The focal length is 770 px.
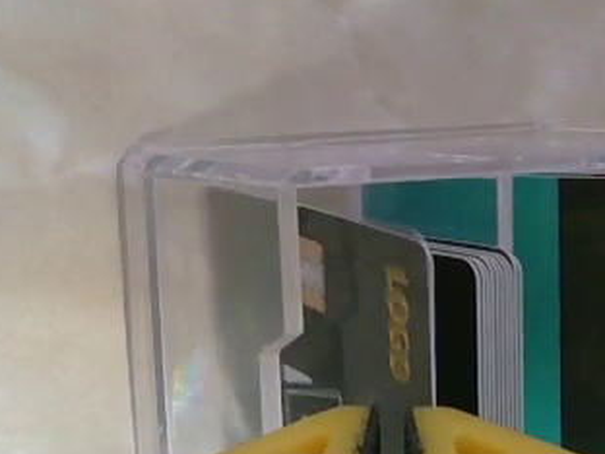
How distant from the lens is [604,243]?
118mm

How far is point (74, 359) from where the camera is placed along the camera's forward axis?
0.489 feet

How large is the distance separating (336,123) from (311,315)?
0.051 meters

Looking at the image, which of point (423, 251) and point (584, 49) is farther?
point (584, 49)

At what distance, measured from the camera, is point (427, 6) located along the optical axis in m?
0.160

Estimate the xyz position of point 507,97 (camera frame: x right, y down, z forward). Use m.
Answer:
(0.047, -0.030, 0.170)

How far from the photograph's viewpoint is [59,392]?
0.149 metres

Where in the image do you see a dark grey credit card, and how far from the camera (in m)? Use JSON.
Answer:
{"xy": [371, 323], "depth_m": 0.109}

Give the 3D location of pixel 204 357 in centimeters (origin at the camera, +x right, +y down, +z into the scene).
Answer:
(-1.9, 2.5, 15.6)

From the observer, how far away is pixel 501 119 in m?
0.171

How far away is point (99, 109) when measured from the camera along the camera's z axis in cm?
14.3

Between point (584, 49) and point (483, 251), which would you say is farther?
point (584, 49)

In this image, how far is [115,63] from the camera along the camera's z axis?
14.3 cm

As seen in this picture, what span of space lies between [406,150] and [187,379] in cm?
6.4

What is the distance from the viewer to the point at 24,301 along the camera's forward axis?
5.69 inches

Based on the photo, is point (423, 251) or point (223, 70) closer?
point (423, 251)

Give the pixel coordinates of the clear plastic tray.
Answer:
[487,148]

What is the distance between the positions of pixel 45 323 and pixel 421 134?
0.274ft

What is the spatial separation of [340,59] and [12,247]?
7.1 centimetres
